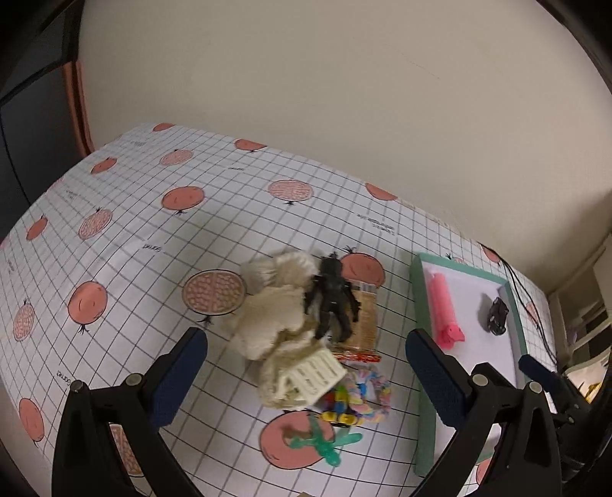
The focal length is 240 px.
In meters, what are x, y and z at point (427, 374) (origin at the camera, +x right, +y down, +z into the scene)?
(0.053, 0.048, 0.084)

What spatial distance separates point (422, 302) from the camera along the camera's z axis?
0.268 meters

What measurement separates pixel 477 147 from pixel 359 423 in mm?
498

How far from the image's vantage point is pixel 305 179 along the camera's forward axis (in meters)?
0.408

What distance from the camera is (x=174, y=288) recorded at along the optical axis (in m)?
0.241

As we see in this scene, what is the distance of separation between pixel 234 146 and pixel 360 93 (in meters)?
0.282

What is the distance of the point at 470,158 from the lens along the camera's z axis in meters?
0.352

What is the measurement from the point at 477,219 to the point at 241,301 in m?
0.520

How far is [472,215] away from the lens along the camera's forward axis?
430 mm

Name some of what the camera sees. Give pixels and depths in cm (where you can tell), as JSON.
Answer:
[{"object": "pastel rope ring", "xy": [373, 394]}, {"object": "table cloth", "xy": [153, 214], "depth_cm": 29.9}, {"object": "green rubber toy", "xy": [321, 440], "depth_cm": 17.2}, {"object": "cream plush toy", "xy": [268, 317], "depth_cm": 18.4}, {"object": "tan packet", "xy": [366, 317], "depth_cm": 23.9}]

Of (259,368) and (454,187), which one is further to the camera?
(454,187)

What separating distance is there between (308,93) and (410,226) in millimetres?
339

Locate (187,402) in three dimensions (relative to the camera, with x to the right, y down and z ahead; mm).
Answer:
(-111, 133, 174)

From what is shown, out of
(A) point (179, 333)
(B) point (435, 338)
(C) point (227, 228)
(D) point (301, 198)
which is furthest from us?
(D) point (301, 198)

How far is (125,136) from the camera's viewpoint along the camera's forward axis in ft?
1.439

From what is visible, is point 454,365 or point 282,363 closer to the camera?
point 454,365

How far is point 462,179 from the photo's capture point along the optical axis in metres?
0.389

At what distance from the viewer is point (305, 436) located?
0.178 meters
